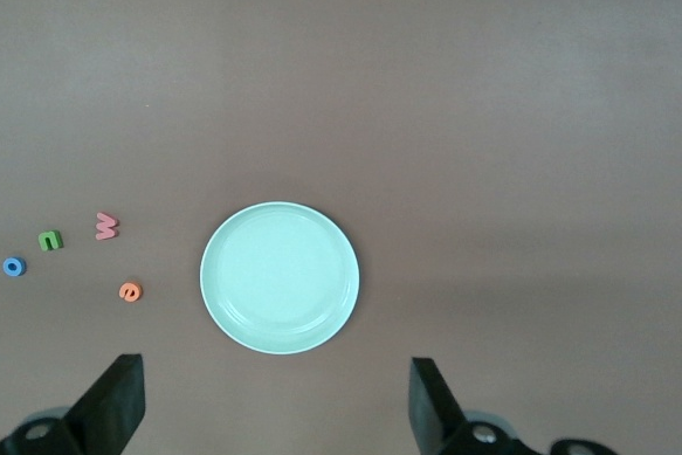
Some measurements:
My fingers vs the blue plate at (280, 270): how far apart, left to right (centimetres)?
Left: 2.4 centimetres
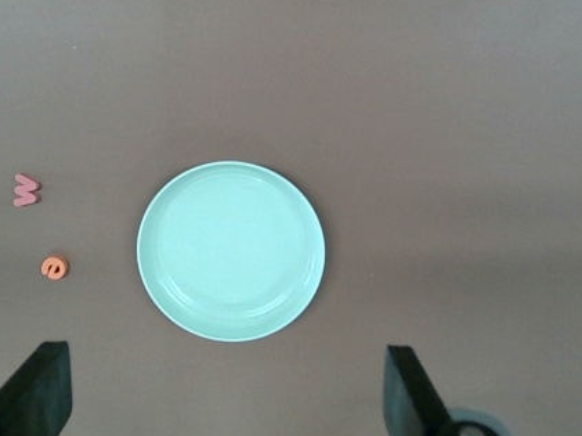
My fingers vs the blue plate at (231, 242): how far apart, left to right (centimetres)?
Left: 2.4 centimetres
